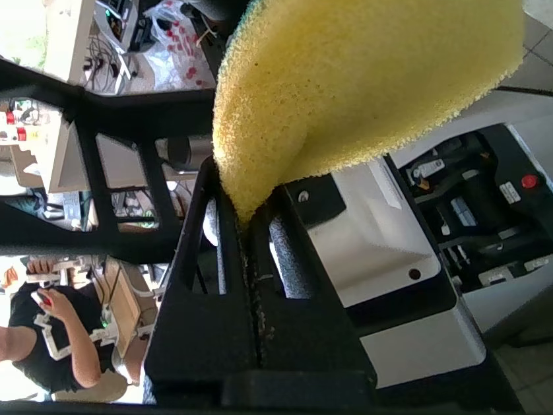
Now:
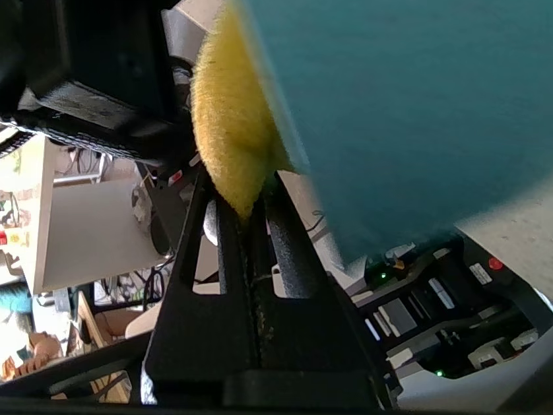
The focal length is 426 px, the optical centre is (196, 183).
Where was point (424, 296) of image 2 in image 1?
[448, 211]
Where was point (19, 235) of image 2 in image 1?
[39, 133]
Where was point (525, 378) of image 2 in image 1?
[535, 293]
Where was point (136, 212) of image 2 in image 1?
hidden
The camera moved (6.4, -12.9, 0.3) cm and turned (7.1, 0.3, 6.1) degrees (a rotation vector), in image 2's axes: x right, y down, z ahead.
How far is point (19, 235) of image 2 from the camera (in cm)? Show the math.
Match in image 1: (39, 133)
Lens distortion: small
Corrected for the turn = (39, 133) rotated by (-7.1, -0.3, -6.1) degrees = (36, 203)
Shift in y = 203 - 235 = -32 px
Pixels from centre = 203 - 183 = 20 px
Depth = (focal length * move down - pixels from centre * move ahead) / shift = (426 * (-12.9) - 20 * 0.3) / (-32) = (-5495.4 - 6) / (-32) = -5501.4 / (-32) = 171.9 cm
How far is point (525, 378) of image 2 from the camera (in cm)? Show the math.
Match in image 1: (535, 293)
Lens distortion: too large to triangulate
Estimated depth ~ 81.8 cm
